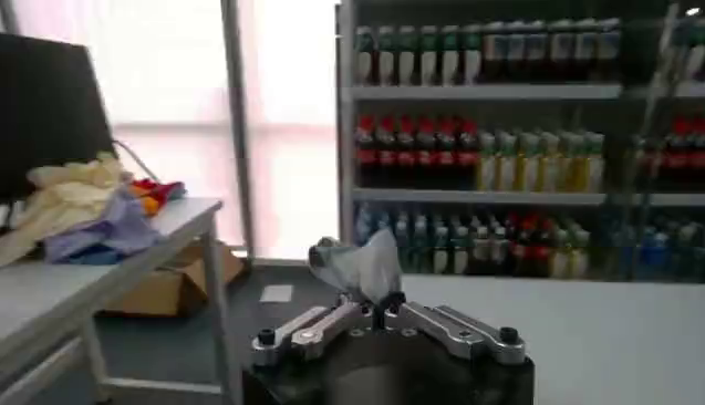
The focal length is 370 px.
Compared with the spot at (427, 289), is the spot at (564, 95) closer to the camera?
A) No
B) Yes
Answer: A
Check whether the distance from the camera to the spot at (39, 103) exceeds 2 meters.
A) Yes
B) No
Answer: B
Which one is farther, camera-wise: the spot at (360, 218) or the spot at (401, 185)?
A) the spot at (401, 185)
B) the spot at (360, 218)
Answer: B
